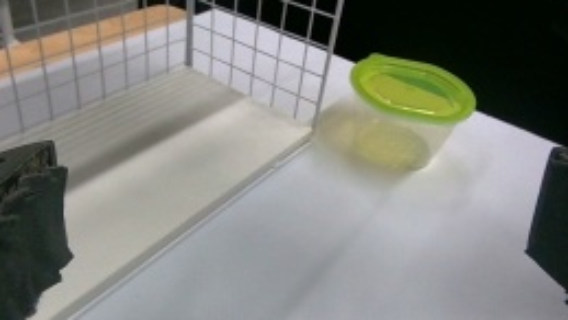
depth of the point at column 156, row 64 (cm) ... 48.4
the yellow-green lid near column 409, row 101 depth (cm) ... 41.2
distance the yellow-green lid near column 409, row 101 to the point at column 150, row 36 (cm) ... 31.0
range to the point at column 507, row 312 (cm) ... 31.2
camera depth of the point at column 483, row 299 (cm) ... 31.7
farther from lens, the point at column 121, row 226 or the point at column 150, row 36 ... point at column 150, row 36
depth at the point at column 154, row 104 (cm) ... 41.1
